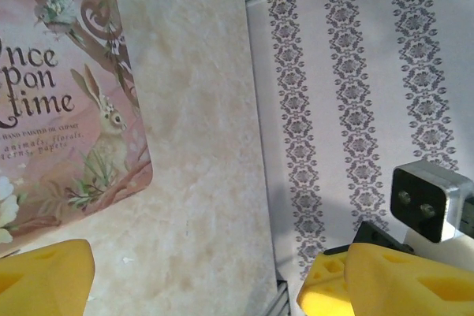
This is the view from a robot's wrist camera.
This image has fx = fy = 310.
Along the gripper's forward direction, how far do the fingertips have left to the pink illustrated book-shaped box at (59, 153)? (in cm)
About 9.5 centimeters, forward only.

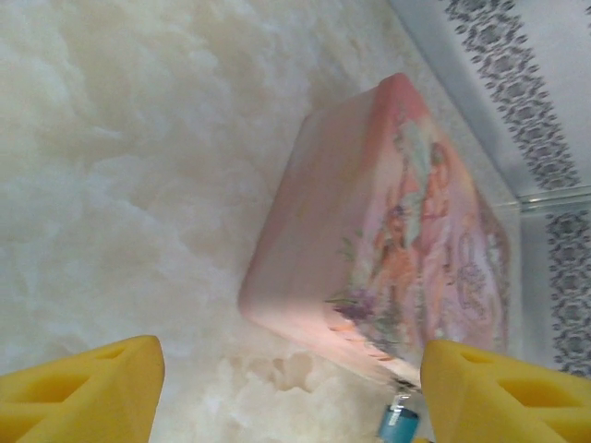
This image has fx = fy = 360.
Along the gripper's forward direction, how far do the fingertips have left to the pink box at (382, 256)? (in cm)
About 10.0 centimeters, forward only.

